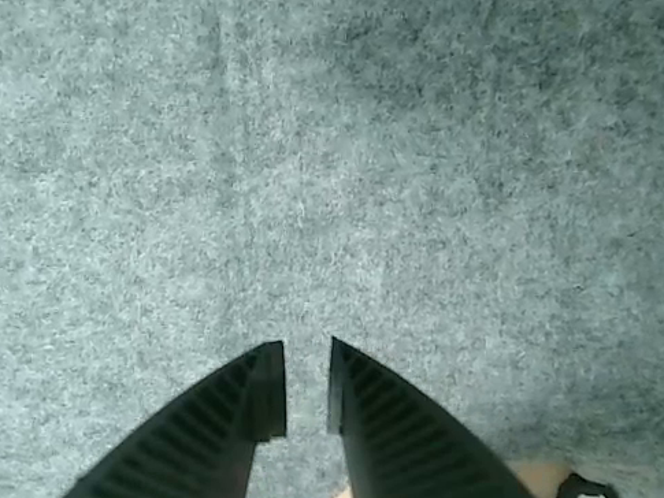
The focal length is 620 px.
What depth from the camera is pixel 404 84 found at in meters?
0.19

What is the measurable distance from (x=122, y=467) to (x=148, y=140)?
0.414ft

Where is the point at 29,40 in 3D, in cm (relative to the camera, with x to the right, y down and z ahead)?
(-9.1, -6.3, 18.6)

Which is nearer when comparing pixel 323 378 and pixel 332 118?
pixel 332 118

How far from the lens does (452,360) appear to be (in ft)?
0.71

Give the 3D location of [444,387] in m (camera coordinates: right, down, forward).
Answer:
(0.040, 0.050, 0.221)

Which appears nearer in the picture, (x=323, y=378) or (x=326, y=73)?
(x=326, y=73)

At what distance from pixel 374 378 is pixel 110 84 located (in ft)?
0.42

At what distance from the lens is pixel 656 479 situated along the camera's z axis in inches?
9.01

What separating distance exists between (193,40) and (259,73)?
22mm

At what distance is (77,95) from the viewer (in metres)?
0.19

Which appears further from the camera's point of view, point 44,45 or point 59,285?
point 59,285

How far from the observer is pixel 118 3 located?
7.18 inches

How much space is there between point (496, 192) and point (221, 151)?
9.0 centimetres

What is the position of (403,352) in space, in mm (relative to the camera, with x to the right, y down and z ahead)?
(25, 36, 217)

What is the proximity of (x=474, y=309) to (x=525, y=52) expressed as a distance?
0.276 feet

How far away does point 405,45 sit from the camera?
18.7cm

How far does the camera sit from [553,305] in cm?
21.3

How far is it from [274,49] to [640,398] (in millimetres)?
172

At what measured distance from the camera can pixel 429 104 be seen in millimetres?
193

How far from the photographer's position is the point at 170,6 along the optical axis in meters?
0.18
